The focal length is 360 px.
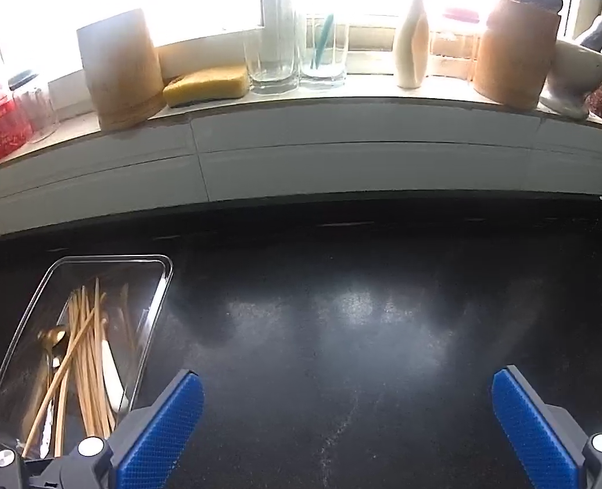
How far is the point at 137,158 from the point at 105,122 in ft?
0.217

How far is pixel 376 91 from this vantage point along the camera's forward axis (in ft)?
1.270

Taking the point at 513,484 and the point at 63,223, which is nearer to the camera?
the point at 513,484

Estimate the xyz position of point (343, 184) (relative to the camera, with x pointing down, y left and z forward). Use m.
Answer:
(-0.078, -0.054, 0.457)

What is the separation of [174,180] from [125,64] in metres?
0.169

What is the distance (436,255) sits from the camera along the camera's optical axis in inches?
16.74

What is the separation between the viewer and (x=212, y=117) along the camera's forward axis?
1.281 ft

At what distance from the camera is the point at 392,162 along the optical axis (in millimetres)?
434

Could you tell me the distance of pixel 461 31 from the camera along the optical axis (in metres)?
0.356

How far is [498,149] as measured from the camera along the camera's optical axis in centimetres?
41.3

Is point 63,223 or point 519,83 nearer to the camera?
point 519,83

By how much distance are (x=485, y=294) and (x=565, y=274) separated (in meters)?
0.141

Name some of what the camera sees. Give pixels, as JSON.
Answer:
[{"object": "clear tray", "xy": [157, 300]}]

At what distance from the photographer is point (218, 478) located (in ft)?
0.835

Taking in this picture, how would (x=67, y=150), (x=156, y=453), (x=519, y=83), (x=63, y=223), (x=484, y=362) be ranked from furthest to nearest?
1. (x=63, y=223)
2. (x=67, y=150)
3. (x=519, y=83)
4. (x=484, y=362)
5. (x=156, y=453)

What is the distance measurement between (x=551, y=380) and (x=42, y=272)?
2.316 ft

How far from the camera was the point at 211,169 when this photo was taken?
439mm

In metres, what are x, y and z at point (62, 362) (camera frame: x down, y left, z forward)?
(0.119, 0.263, 0.308)
